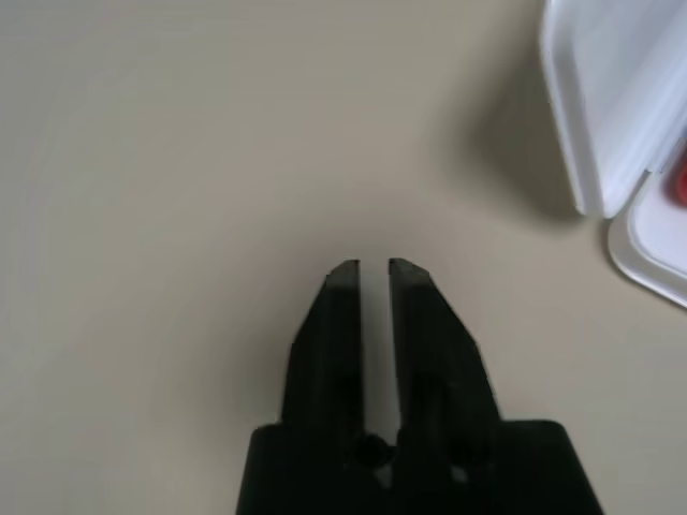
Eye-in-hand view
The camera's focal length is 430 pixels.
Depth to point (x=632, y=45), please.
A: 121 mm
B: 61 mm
A

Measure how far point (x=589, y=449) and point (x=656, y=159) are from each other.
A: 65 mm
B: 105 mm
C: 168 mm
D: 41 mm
B

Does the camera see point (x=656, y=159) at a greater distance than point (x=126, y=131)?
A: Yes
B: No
B

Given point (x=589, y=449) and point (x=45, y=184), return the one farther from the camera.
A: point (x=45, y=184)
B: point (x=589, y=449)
A

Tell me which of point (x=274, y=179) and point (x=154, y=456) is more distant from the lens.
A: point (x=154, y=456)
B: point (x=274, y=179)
B

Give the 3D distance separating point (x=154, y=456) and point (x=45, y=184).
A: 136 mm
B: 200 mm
A

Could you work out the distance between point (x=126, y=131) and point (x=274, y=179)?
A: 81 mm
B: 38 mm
A

